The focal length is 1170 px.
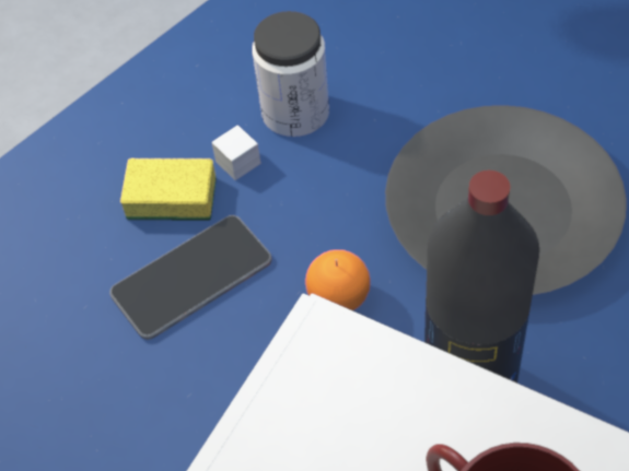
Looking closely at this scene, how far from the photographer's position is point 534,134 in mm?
1265

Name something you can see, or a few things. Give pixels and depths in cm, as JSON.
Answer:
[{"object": "block", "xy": [236, 152], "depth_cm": 124.7}, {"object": "jar", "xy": [291, 73], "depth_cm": 121.2}, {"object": "phone", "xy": [189, 277], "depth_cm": 119.1}, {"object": "plate", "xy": [538, 173], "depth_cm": 124.6}]

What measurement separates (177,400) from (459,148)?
0.410 m

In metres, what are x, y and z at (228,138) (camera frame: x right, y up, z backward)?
(-0.093, 0.105, -1.260)

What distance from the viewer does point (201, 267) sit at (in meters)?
1.198

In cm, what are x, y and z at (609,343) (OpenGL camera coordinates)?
(28.6, -10.5, -112.7)

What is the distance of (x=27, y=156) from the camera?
4.290 feet

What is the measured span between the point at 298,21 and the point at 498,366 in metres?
0.444

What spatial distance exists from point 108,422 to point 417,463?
373 mm

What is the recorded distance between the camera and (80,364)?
1.150 m

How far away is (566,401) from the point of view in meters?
1.094

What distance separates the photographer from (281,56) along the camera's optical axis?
1.199 m

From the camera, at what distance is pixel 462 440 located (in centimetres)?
86.3

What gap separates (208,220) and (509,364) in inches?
15.23

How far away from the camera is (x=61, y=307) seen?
1.189 m
